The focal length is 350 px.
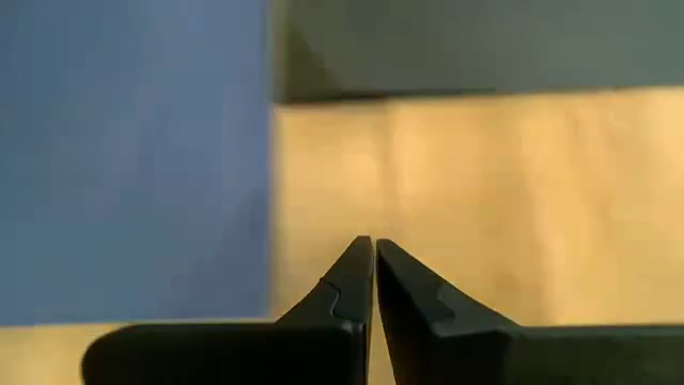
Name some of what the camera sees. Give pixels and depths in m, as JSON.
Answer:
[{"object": "bare wood strip", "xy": [470, 182], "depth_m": 0.119}, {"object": "dark grey sheet", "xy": [470, 48], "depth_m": 0.128}, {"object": "blue sheet", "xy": [129, 160], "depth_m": 0.137}]

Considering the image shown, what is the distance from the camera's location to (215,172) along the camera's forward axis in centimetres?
13.1

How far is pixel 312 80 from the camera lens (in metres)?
0.133

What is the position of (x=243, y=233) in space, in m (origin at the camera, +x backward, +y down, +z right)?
(-0.125, 0.014, -0.036)

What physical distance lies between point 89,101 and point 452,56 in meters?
0.150

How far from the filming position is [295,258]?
0.394 ft

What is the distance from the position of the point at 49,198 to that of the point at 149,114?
53 mm

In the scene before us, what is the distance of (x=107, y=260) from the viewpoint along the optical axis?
0.130 metres

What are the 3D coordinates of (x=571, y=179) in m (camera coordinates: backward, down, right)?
(-0.117, -0.005, 0.078)

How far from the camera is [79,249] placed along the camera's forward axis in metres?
0.133

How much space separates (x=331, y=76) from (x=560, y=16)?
88 millimetres

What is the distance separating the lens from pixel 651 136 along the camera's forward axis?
0.118 meters

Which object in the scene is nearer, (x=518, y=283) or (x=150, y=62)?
(x=518, y=283)

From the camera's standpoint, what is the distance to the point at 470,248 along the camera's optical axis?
4.52 inches

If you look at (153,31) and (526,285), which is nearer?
(526,285)

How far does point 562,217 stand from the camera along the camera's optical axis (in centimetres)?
11.5

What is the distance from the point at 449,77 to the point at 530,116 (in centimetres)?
3.2

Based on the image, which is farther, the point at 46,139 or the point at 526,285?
the point at 46,139
